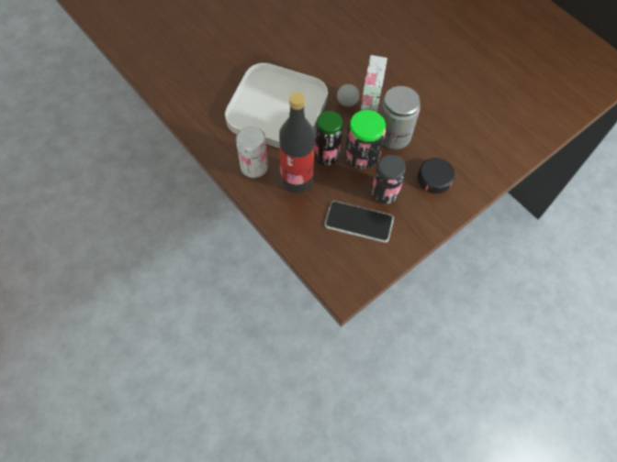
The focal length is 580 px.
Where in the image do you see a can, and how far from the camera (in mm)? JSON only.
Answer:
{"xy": [252, 151], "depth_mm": 1299}

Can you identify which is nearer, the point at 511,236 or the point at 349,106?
the point at 349,106

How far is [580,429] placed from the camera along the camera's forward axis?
197.3cm

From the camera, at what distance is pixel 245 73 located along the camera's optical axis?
1.510 m

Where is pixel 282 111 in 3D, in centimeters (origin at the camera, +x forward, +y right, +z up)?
(148.9, -6.7, 30.6)

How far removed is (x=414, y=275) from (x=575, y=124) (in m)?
0.902

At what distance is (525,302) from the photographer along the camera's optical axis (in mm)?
2180

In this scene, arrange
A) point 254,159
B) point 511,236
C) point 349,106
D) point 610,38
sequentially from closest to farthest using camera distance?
point 254,159, point 349,106, point 610,38, point 511,236

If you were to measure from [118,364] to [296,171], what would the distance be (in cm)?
114.8

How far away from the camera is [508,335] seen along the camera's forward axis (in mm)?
2120

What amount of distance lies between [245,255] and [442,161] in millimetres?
1056

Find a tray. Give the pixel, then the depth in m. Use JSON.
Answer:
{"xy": [271, 100], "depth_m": 1.504}

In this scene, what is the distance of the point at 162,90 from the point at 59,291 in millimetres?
1027

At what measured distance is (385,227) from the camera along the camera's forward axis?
4.391 feet

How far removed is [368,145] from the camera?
4.340 feet

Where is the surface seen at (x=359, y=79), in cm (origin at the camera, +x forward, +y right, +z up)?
(154.6, 13.6, 40.5)

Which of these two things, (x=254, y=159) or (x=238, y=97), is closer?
(x=254, y=159)

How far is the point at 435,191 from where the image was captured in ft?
4.518

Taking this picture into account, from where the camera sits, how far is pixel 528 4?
1690 mm

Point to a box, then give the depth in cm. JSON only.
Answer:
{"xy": [374, 83], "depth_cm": 130.2}
